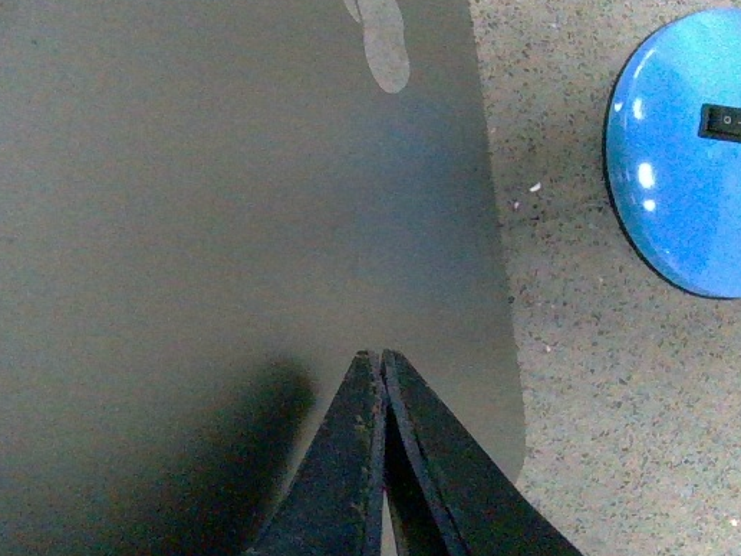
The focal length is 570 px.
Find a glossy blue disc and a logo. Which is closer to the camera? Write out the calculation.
Glossy blue disc: pixel (691, 122), depth: about 24.8 cm
Logo: pixel (375, 10), depth: about 15.1 cm
Compare the depths: 15.1 < 24.8
Closer to the camera: logo
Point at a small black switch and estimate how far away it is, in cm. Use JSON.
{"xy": [723, 122], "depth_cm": 24.1}
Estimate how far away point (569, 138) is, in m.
0.259
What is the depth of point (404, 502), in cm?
8.2
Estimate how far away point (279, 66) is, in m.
0.106
